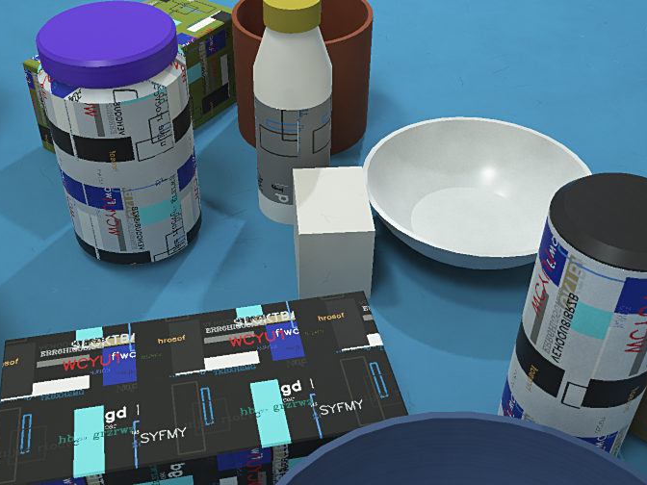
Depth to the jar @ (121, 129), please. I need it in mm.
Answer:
397 millimeters from the camera.
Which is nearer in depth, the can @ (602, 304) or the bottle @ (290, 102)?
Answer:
Should be the can.
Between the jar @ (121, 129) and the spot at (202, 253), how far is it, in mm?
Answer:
Somewhere around 101 millimeters.
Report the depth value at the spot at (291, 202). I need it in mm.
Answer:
It's roughly 481 millimeters from the lens.
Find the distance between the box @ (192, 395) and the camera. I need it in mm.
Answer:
Close to 338 millimeters.
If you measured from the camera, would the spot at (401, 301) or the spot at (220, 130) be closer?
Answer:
The spot at (401, 301) sits closer.
